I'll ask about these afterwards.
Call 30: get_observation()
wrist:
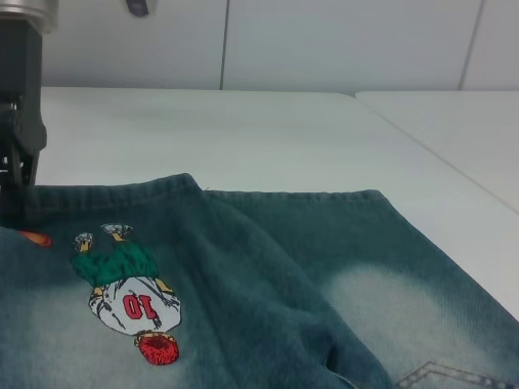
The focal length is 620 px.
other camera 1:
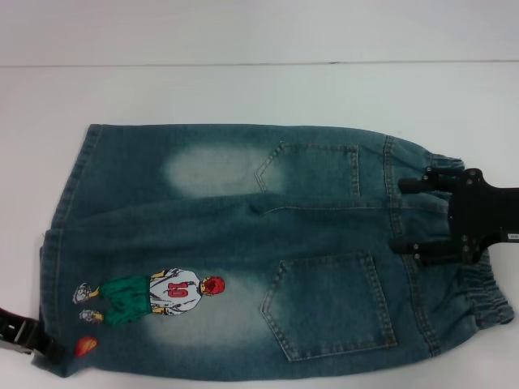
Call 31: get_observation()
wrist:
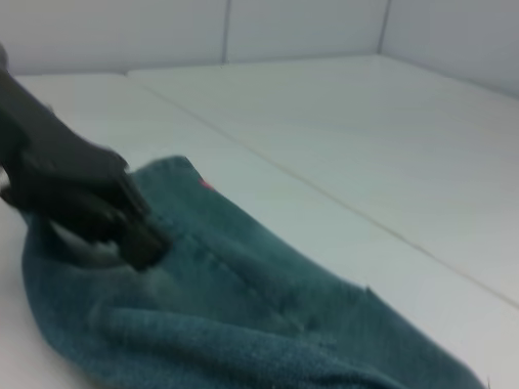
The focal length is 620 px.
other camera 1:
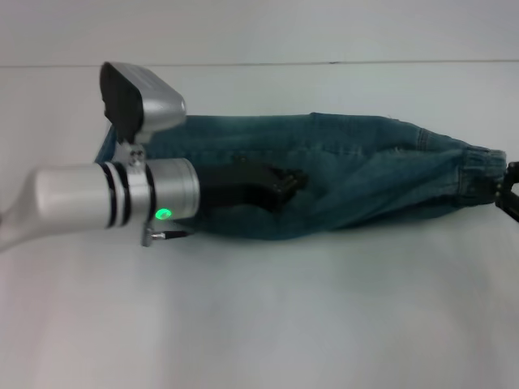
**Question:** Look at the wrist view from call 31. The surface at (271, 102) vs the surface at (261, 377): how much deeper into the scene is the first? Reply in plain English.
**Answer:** Along the optical axis, the surface at (271, 102) is offset behind the surface at (261, 377) by 56.7 centimetres.

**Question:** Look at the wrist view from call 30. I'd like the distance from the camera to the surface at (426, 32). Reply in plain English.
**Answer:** The camera sees the surface at (426, 32) at a depth of 93.3 centimetres.

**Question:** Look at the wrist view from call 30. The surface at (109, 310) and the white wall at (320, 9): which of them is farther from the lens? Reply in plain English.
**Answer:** Seen from the camera, of the surface at (109, 310) and the white wall at (320, 9) the further one is the white wall at (320, 9).

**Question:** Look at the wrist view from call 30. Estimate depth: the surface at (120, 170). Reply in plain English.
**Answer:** The estimated depth of the surface at (120, 170) from the camera is 59.8 centimetres.

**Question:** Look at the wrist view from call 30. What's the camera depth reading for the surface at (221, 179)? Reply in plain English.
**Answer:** The surface at (221, 179) is at a depth of 60.7 centimetres.

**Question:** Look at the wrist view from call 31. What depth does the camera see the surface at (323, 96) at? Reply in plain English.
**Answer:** Looking through the camera, the surface at (323, 96) is about 96.7 centimetres away.

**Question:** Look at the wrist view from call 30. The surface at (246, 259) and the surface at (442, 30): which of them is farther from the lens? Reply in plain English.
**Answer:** Of the surface at (246, 259) and the surface at (442, 30), the one sitting further away is the surface at (442, 30).

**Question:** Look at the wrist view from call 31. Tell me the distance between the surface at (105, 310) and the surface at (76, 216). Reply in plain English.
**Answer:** As the crow flies, the surface at (105, 310) to the surface at (76, 216) is 6.1 centimetres.

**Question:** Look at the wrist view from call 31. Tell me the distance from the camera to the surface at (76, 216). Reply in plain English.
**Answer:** The distance between the lens and the surface at (76, 216) is 37.0 centimetres.

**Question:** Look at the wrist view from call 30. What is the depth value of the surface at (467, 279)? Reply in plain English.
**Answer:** The camera is separated from the surface at (467, 279) by 47.2 centimetres.

